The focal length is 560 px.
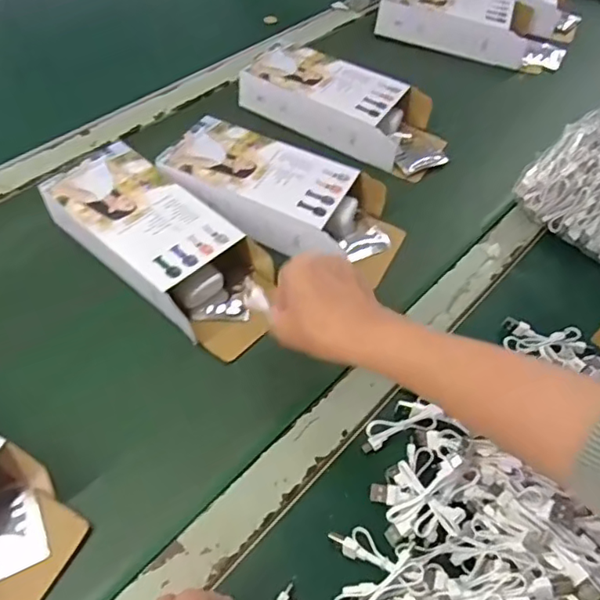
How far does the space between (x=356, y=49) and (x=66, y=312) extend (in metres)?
0.586

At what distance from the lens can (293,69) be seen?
2.266 feet

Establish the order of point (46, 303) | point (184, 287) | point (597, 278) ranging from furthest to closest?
point (46, 303) > point (597, 278) > point (184, 287)

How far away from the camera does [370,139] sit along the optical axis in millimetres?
654

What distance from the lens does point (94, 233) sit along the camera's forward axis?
516 mm

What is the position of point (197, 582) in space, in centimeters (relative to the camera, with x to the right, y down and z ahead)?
(-7.0, 19.3, 38.3)

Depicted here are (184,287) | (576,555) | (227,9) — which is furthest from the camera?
(227,9)

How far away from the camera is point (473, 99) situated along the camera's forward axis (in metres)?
0.908

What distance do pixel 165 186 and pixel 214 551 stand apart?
0.336 metres

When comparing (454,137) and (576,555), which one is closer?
(576,555)

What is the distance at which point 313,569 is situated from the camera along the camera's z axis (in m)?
0.394

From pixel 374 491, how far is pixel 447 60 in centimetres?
70.7

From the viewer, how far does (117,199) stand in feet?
1.761

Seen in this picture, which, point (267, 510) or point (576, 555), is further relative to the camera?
point (267, 510)

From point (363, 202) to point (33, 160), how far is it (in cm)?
37.7

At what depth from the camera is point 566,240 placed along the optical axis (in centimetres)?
59.2

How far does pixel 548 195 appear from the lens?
58.1 cm

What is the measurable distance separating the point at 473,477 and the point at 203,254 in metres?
0.289

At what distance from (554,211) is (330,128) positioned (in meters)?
0.272

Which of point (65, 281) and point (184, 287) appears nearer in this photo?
point (184, 287)

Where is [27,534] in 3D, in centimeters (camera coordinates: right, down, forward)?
(-19.1, 16.4, 39.4)

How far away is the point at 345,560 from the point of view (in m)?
0.394

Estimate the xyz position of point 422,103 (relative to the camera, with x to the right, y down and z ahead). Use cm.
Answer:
(15.0, -24.1, 69.0)
